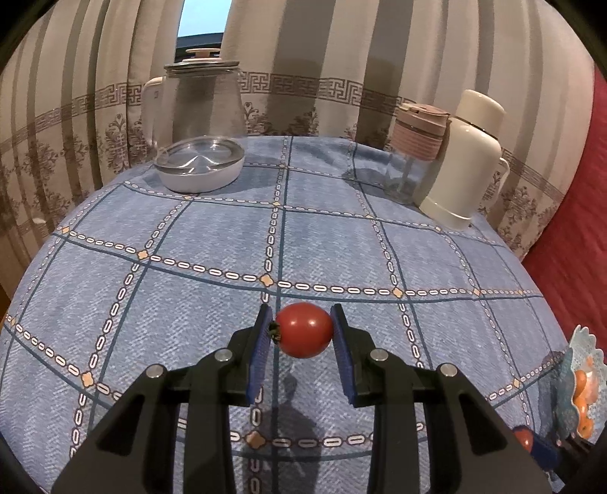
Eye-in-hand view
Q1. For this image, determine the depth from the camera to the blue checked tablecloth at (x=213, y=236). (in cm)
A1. 23.3

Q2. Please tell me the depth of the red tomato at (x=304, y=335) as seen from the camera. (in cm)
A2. 10.5

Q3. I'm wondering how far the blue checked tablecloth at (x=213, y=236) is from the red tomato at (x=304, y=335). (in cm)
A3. 16.8

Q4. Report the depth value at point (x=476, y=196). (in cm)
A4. 31.1

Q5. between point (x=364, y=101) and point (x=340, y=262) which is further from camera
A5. point (x=364, y=101)

